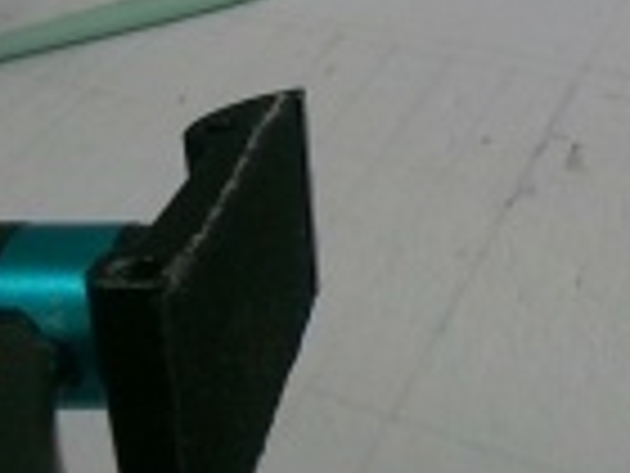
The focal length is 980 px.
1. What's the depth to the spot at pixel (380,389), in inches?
About 8.4 in
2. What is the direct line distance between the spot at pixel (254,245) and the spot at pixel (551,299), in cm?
About 14.3 cm
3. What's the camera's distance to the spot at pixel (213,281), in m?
About 0.080 m
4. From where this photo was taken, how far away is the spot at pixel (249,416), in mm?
About 87 mm
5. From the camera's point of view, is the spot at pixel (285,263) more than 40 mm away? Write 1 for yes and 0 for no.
1
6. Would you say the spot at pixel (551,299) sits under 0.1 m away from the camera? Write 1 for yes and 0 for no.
0
